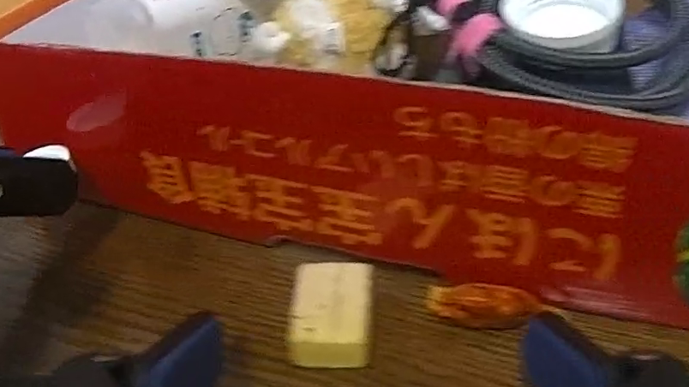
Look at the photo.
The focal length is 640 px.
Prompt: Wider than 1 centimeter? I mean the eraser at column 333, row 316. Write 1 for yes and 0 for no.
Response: 1

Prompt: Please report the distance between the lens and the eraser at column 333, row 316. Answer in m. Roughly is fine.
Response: 0.17 meters

